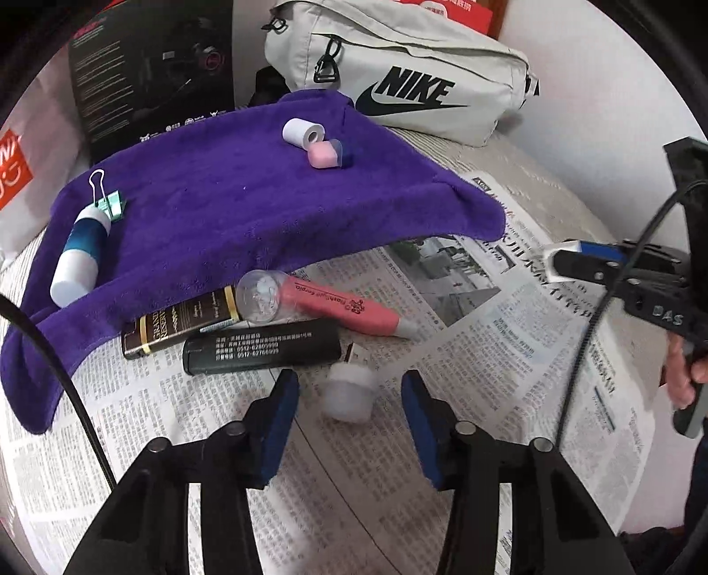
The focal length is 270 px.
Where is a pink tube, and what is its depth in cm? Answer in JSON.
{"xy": [365, 316], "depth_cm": 13.7}
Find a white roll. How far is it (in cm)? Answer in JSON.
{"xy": [298, 132], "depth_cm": 21.2}
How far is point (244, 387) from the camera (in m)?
0.122
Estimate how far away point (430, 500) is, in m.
0.097
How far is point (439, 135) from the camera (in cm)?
30.2
